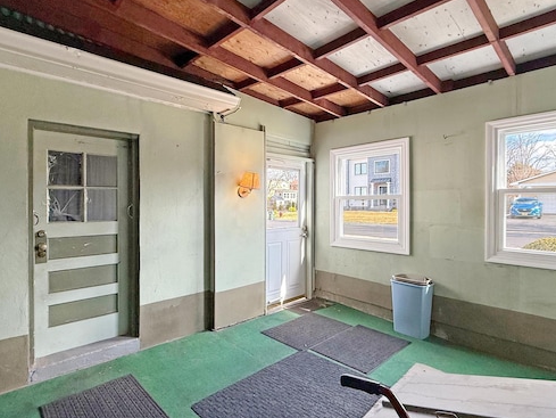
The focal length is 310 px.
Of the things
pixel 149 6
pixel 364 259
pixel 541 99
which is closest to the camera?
pixel 149 6

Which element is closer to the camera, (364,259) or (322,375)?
(322,375)

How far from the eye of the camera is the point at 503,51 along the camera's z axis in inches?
103

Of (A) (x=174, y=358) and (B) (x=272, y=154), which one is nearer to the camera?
(A) (x=174, y=358)

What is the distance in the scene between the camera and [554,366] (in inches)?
105

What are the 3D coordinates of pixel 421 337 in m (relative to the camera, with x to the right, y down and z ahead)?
(1.51, 1.37, 3.27)

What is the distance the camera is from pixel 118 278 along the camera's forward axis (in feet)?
9.69

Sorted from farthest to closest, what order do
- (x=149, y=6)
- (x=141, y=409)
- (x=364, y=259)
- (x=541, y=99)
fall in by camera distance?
(x=364, y=259)
(x=541, y=99)
(x=149, y=6)
(x=141, y=409)

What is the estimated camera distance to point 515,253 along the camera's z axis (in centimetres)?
294

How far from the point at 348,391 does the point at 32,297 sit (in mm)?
2613

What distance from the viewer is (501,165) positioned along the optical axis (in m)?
3.09

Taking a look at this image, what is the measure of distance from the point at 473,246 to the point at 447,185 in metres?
0.68

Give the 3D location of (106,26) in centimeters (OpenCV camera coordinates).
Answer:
(-142, -149, 270)

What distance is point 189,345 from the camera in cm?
301

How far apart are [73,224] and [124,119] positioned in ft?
3.43

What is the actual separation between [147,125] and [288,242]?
2329 millimetres

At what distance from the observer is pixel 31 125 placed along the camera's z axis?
2474mm

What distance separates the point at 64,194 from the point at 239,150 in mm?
1788

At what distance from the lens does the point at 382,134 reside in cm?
393

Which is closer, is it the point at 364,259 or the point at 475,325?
the point at 475,325

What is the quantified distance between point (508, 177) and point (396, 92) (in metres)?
1.49

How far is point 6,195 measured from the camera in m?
2.28

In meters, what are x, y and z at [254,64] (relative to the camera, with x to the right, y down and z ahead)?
(-0.24, -1.38, 3.17)
